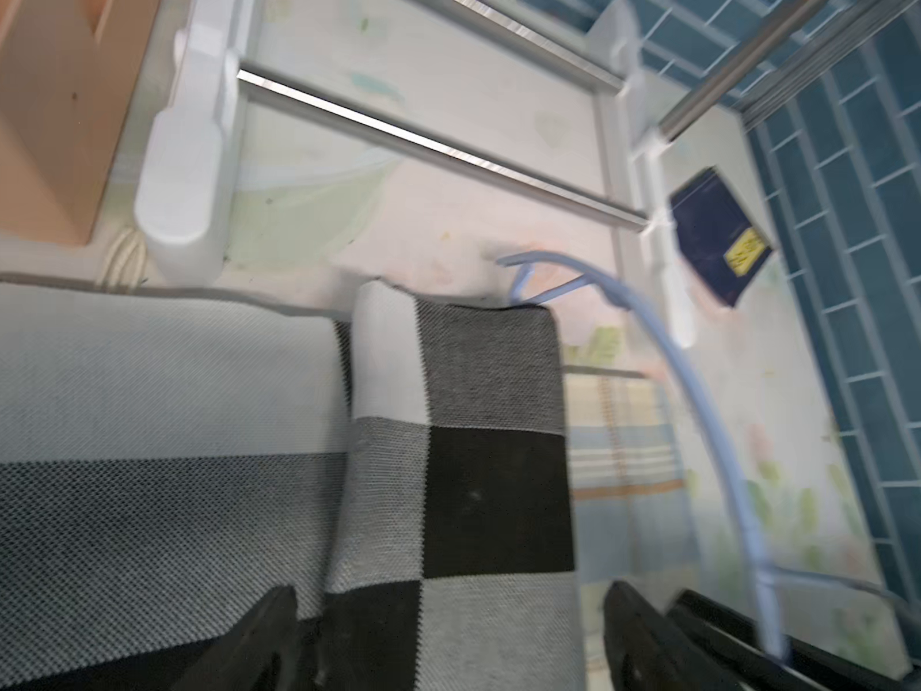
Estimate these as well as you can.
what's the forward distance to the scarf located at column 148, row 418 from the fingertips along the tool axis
Approximately 8.8 centimetres
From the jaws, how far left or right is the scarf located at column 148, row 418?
Left by 13.9 centimetres
